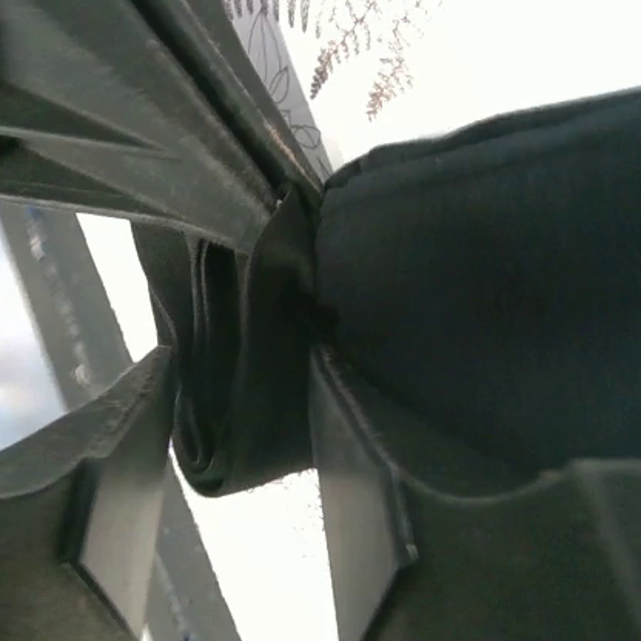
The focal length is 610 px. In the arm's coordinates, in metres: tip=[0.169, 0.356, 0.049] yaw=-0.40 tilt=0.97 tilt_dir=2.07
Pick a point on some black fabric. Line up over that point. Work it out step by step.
Black fabric: pixel (529, 270)
Where the gripper would land: (242, 358)
Error right in the picture ≈ 0.058 m
Error up in the picture ≈ 0.033 m
Picture right, in the arm's axes = (cos(yaw), sin(yaw)) = (cos(-0.40), sin(-0.40)) = (0.921, -0.389)
Picture up, in the arm's axes = (-sin(yaw), cos(yaw)) = (0.389, 0.921)
Move = error right × picture right + error up × picture up = 0.058 × (0.921, -0.389) + 0.033 × (0.389, 0.921) = (0.066, 0.008) m
Target = tip + move = (0.169, 0.356) + (0.066, 0.008) = (0.235, 0.364) m
Distance to move = √(0.066² + 0.008²) = 0.066 m
Lined up already (within 0.02 m)? 0.066 ≥ 0.02, so no
